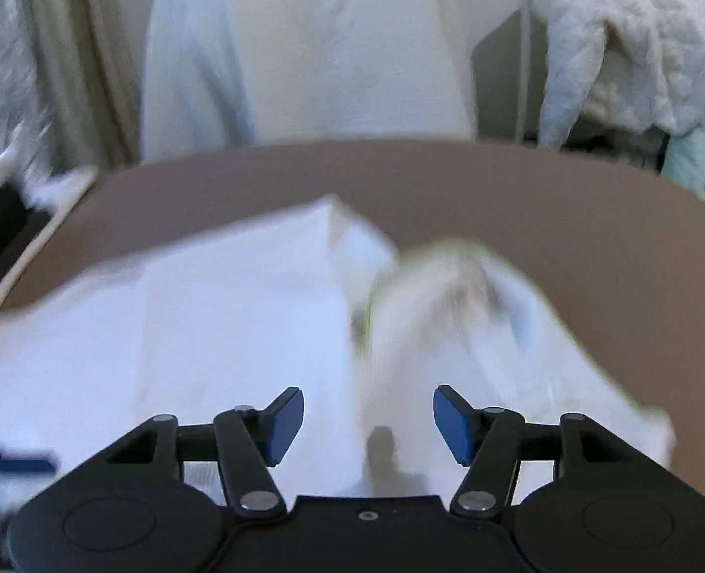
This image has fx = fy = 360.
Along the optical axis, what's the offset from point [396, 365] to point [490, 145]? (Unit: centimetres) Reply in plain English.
By about 27cm.

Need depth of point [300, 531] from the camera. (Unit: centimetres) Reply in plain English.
Its depth is about 5cm.

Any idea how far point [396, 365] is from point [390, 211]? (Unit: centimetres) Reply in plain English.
Roughly 19cm in a straight line.

